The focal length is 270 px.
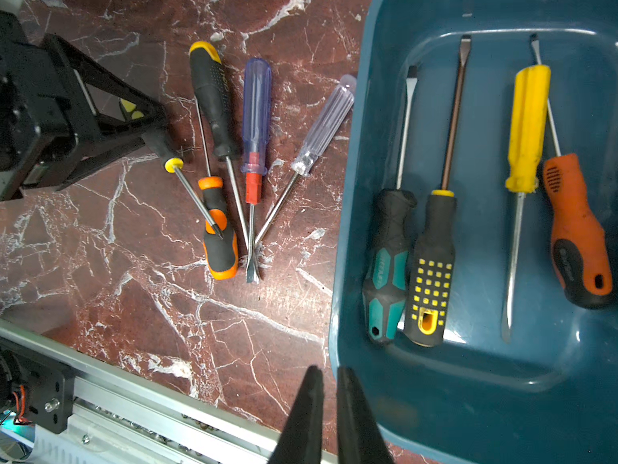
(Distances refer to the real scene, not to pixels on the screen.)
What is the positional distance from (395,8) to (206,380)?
1.010 ft

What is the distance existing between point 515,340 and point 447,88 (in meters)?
0.166

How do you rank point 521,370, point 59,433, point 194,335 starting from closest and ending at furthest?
point 521,370 < point 194,335 < point 59,433

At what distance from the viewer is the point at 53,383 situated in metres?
0.317

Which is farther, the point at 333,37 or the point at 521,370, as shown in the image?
the point at 333,37

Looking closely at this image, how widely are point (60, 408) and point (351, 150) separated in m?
0.407

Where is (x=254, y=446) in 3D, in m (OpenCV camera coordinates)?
(-0.048, 0.181, 0.252)

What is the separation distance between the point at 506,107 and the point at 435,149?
0.048 meters

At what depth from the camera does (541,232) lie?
0.165 m

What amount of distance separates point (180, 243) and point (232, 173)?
0.283ft

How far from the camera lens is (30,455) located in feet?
1.152

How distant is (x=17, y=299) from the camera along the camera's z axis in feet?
1.135

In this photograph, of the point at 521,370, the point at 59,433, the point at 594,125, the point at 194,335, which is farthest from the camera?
the point at 59,433

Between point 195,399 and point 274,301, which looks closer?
point 274,301

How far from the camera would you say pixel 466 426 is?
150 millimetres

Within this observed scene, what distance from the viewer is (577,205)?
0.473ft

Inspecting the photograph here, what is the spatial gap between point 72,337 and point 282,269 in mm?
268

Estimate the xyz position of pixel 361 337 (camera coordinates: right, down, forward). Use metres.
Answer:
(0.036, 0.066, 0.183)

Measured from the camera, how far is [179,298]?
26.8 cm

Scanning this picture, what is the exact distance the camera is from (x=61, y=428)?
320 millimetres

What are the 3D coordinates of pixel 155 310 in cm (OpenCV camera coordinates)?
(-15.1, 7.2, 27.9)

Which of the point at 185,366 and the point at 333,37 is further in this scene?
the point at 185,366

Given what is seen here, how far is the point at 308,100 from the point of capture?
0.213 meters
